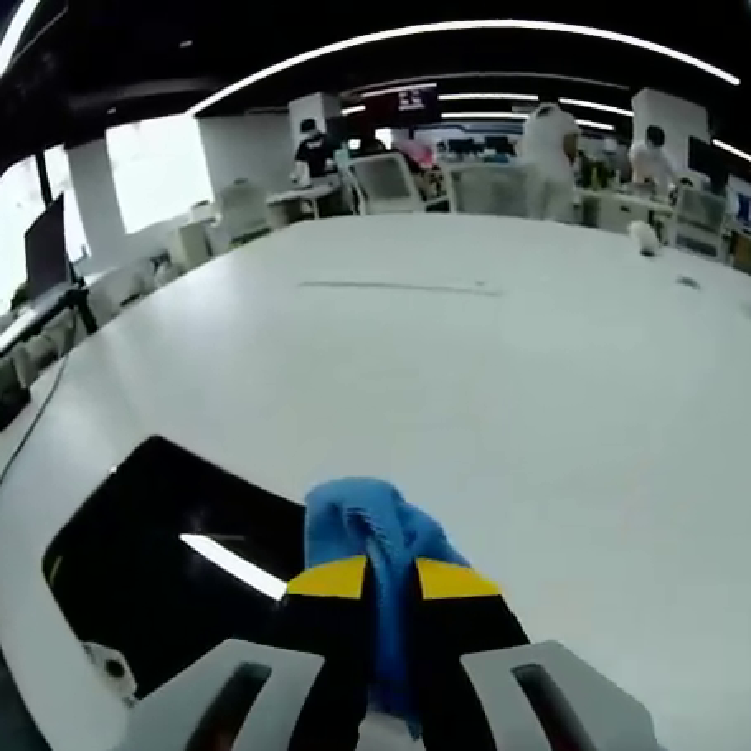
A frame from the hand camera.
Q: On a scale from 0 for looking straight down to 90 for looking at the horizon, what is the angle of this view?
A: 56°
